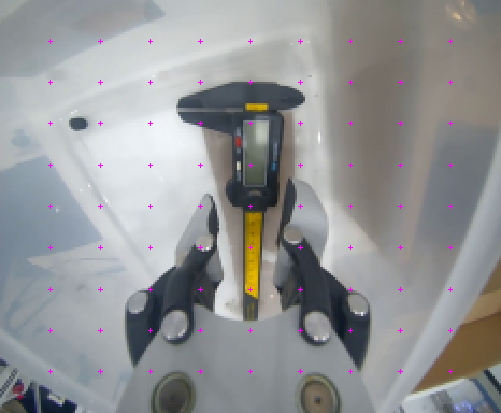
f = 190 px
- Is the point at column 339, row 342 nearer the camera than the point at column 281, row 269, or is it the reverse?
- the point at column 339, row 342
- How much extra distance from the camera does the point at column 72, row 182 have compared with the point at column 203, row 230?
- 3.9 cm
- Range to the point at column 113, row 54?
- 9.9 cm
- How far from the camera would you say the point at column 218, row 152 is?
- 12.8 cm
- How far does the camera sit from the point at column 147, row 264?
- 17.4 cm
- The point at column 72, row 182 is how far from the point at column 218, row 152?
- 11.5 cm
